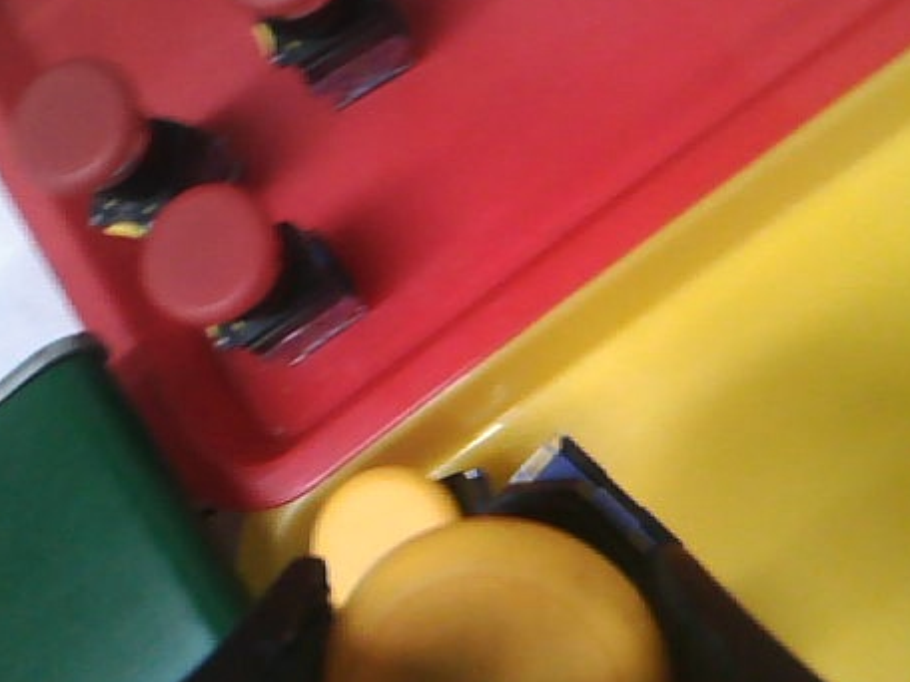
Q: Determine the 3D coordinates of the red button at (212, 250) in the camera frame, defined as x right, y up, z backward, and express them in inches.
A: (-2.8, 1.2, -10.3)
